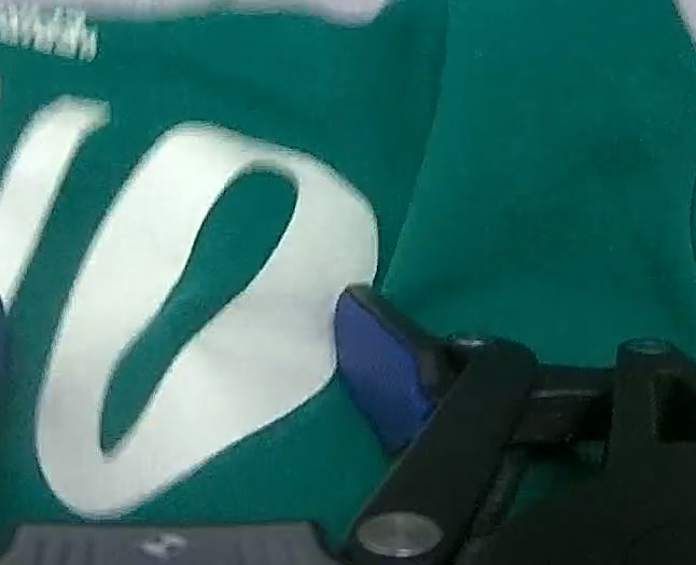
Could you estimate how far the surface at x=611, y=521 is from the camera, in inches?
Approximately 2.5 inches.
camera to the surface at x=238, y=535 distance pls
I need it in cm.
Approximately 6.0 centimeters.
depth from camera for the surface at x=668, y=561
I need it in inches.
Approximately 2.3 inches.
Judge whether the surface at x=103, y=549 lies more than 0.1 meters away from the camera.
No.
